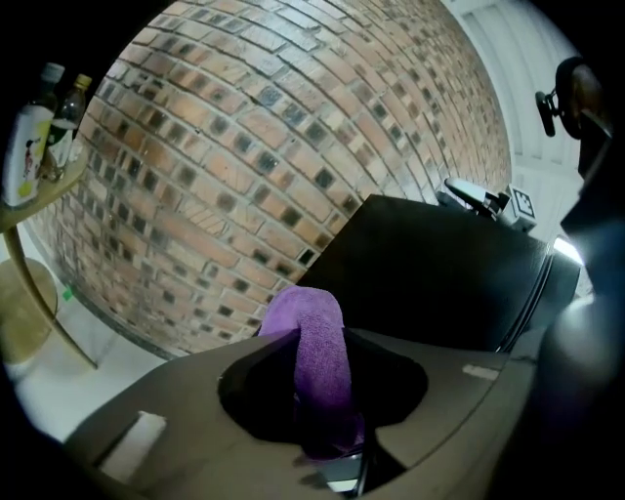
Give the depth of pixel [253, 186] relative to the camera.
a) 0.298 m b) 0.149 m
a) 0.298 m

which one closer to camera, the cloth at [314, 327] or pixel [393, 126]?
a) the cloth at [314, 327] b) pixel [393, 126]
a) the cloth at [314, 327]

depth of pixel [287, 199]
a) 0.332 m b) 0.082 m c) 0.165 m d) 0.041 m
a) 0.332 m

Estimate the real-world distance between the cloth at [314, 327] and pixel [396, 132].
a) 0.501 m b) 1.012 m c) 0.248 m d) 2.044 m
a) 0.501 m

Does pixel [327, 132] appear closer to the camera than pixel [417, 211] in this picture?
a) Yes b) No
b) No

